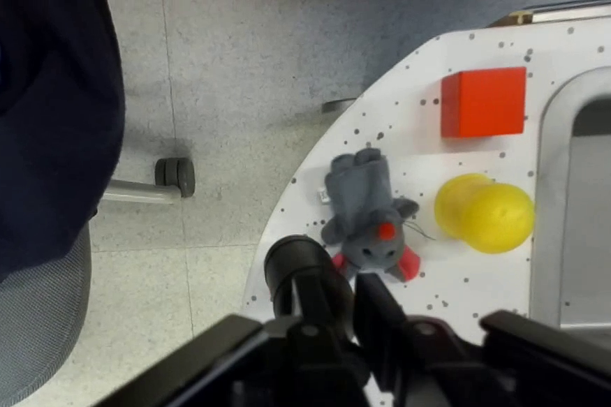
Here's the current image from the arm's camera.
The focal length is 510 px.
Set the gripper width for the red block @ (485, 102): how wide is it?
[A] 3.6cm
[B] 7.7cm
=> [A]
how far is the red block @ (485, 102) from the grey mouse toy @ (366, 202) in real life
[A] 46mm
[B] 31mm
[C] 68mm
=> [C]
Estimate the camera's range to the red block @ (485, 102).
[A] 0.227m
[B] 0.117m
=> [A]
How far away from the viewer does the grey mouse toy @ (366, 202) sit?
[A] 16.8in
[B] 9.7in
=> [B]
